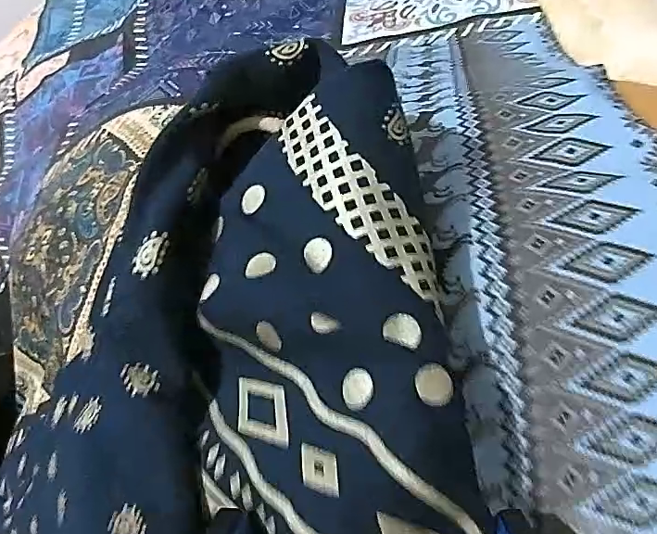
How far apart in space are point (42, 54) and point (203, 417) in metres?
0.598

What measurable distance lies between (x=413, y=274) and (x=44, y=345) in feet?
0.880

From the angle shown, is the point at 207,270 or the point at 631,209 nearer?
the point at 631,209

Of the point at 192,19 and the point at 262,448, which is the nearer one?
the point at 262,448

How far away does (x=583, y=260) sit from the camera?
5.20 inches

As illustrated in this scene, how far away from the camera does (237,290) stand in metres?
0.140

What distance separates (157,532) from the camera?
0.120m

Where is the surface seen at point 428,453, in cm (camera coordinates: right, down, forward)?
(1.9, 3.5, 10.3)

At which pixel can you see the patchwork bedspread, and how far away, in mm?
[613, 291], 125 mm

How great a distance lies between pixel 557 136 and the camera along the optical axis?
0.162m

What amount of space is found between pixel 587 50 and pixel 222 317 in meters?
0.251

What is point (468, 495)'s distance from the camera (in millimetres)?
101

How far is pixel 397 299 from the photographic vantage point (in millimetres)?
120

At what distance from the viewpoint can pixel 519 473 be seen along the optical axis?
116 mm

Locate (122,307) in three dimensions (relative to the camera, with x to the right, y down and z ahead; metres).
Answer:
(-0.056, 0.009, 0.150)

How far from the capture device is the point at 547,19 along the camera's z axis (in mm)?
299

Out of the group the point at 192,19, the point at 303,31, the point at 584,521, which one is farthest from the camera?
the point at 192,19

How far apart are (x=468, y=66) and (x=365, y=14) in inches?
5.75
